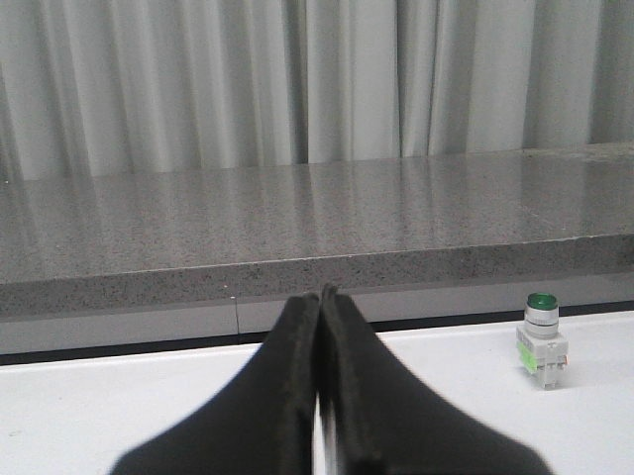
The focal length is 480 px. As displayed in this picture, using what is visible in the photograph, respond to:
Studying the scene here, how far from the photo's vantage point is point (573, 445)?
0.367m

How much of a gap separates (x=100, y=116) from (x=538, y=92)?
98.0 cm

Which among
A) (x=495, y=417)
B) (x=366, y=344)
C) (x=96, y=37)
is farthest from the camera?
(x=96, y=37)

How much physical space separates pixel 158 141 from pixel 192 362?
66.9cm

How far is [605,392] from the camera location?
1.375ft

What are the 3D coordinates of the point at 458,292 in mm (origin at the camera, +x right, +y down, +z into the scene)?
(156, 86, 541)

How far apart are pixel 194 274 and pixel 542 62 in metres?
0.954

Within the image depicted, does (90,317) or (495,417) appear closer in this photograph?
(495,417)

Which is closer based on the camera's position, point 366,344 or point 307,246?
point 366,344

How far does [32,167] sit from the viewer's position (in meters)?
1.072

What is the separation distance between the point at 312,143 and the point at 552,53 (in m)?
0.574

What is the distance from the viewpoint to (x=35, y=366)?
52.9cm

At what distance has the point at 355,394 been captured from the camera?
74mm

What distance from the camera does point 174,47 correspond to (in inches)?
40.78

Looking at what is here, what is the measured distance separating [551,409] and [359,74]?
0.804 m

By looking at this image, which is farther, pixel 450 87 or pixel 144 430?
pixel 450 87

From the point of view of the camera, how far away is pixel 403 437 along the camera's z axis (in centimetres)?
6.2

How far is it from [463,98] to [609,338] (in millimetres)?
735

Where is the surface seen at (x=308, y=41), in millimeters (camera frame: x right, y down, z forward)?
(-20, -368, 1028)

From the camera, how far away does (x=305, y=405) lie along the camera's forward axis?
7.8 cm

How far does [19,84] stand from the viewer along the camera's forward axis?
40.22 inches

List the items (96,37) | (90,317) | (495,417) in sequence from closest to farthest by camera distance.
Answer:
(495,417)
(90,317)
(96,37)

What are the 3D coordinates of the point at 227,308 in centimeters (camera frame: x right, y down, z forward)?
(-10.0, 10.2, 53.7)
